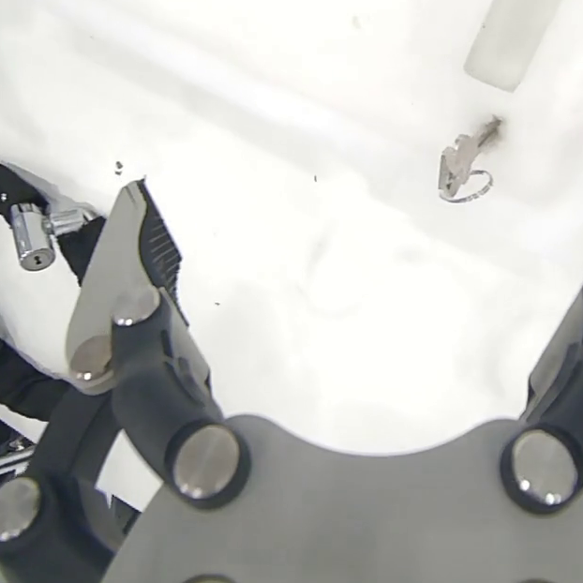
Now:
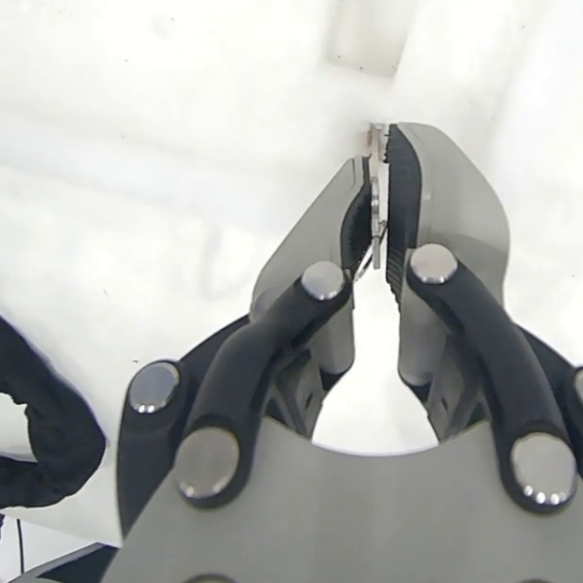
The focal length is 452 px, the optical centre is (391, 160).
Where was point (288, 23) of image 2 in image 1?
[444, 34]
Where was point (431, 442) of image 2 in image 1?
hidden
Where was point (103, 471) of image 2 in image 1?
hidden
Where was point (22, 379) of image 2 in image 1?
hidden
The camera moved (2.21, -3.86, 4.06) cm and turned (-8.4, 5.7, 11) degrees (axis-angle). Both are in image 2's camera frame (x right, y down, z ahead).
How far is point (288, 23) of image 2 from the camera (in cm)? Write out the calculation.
Match in image 1: (444, 34)
Lens distortion: small
Without the rotation = (444, 34) rotated by (8.4, -5.7, -11) degrees = (368, -44)
Disparity in x = 368 - 288 = 80 px
Pixels from centre = 368 - 391 = -23 px
Depth = (focal length × move right - pixels from centre × move ahead) / disparity = (452 × 2.21 - (-23) × 4.06) / 80 = (998.92 - (-93.38)) / 80 = 1092.3 / 80 = 13.7 cm
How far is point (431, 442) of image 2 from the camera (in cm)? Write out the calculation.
Match in image 1: hidden, so can't triangulate
Depth by eye ≈ 25.9 cm
